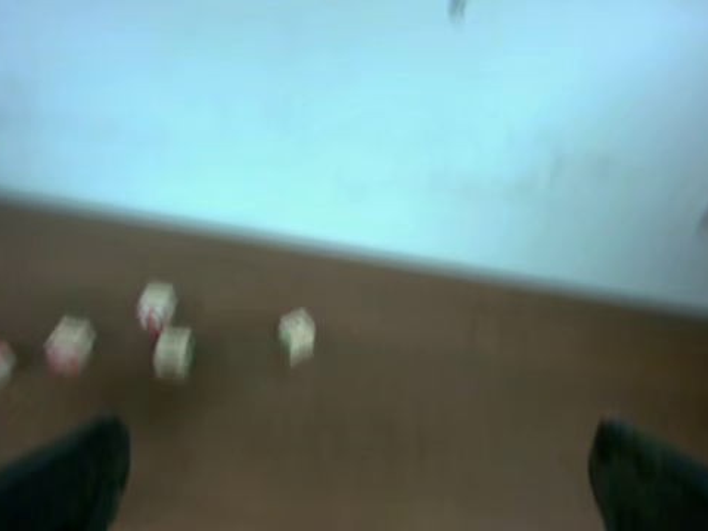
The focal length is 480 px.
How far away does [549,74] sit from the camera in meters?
0.501

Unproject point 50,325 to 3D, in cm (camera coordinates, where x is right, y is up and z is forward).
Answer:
(-34.9, -6.9, 55.0)

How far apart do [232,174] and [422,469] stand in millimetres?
441

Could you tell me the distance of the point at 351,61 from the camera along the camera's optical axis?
52.9 cm

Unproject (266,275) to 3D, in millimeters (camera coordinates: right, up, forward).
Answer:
(-117, -13, 642)

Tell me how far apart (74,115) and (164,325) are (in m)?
0.315

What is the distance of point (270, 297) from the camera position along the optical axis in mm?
612

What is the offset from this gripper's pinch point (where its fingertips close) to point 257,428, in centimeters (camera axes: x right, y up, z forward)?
(-9.7, -12.8, 38.3)

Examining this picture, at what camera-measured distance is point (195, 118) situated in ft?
1.991

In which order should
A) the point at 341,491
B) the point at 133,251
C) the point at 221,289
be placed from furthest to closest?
the point at 133,251 → the point at 221,289 → the point at 341,491

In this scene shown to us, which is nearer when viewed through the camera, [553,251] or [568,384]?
[568,384]

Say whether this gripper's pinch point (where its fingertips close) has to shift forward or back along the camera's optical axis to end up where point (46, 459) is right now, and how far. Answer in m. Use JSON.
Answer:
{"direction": "back", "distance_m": 0.023}

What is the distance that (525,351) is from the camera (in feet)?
1.908

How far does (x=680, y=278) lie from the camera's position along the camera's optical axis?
2.099 ft

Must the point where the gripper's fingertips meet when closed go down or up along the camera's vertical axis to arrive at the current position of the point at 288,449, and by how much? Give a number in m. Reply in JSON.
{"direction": "down", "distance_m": 0.144}

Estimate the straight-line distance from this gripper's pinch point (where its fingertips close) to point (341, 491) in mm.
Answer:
386

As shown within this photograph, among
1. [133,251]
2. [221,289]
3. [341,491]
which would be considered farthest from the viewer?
[133,251]

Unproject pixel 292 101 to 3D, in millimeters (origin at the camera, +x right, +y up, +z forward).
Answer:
(-73, 196, 570)

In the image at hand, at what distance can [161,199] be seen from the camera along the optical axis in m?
0.705

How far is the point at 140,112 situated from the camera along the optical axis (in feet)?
2.020

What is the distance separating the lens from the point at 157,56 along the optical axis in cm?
56.3

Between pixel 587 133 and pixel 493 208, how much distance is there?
0.141m

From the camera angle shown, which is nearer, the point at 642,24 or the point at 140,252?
the point at 642,24

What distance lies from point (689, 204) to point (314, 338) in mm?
477

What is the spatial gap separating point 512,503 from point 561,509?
0.151ft

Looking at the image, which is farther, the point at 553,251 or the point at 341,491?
the point at 553,251

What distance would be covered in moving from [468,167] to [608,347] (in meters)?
0.288
